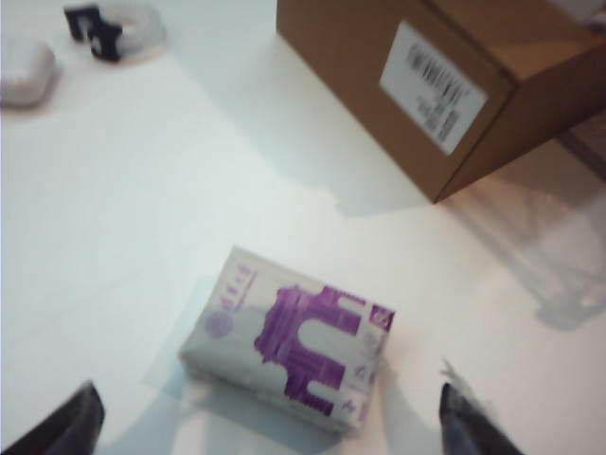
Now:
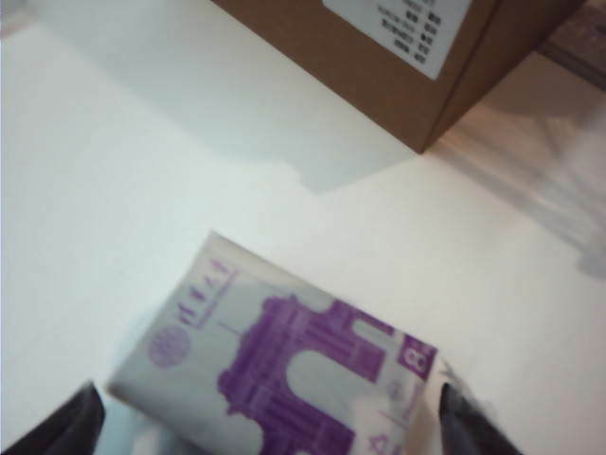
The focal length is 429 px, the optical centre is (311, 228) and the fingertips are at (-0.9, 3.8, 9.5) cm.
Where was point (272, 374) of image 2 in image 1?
[288, 336]
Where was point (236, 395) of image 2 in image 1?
[267, 351]
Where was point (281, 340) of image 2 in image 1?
[292, 314]
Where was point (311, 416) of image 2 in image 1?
[316, 359]
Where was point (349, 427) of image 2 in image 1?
[341, 364]
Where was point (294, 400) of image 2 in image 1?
[305, 350]
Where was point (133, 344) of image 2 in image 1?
[193, 325]
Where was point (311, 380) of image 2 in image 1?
[314, 337]
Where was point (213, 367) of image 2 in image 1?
[250, 335]
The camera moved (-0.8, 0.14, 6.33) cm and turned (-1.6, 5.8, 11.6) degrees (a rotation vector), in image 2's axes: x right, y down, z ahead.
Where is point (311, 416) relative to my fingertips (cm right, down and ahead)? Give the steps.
Same point in image 1: (316, 359)
Lens distortion: small
With the camera's turn undone = (316, 359) rotated by (1.6, -5.8, -11.6) degrees = (298, 347)
Parallax in y = 347 - 416 = -69 px
Pixels from centre = 347 - 228 = 119 px
Depth = (focal length * move down - pixels from centre * move ahead) / parallax = (429 * 0.14 - 119 * 6.33) / (-69) = (60.06 - 753.27) / (-69) = -693.21 / (-69) = 10.0 cm
Right of the camera = (x - centre x) * depth / focal length = (311 - 311) * 10.0 / 429 = 0.0 cm
Down from the camera = (y - centre y) * depth / focal length = (416 - 228) * 10.0 / 429 = 4.4 cm
From the fingertips = (right, down, depth) - fingertips = (0.0, 4.4, 10.0) - (-0.9, 3.8, 9.5) = (0.9, 0.6, 0.5) cm
Would the fingertips close on that exact spot? yes
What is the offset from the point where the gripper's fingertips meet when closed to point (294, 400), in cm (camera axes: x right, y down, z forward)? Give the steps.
Same point in image 1: (305, 350)
Lens distortion: small
With the camera's turn undone = (305, 350) rotated by (1.6, -5.8, -11.6) degrees = (285, 341)
Parallax in y = 341 - 400 = -59 px
Pixels from centre = 341 - 228 = 113 px
Depth = (focal length * move down - pixels from centre * move ahead) / parallax = (429 * 0.14 - 113 * 6.33) / (-59) = (60.06 - 715.29) / (-59) = -655.23 / (-59) = 11.1 cm
Right of the camera = (x - centre x) * depth / focal length = (294 - 311) * 11.1 / 429 = -0.4 cm
Down from the camera = (y - centre y) * depth / focal length = (400 - 228) * 11.1 / 429 = 4.5 cm
From the fingertips = (right, down, depth) - fingertips = (-0.4, 4.5, 11.1) - (-0.9, 3.8, 9.5) = (0.5, 0.7, 1.6) cm
Would the fingertips close on that exact spot? maybe
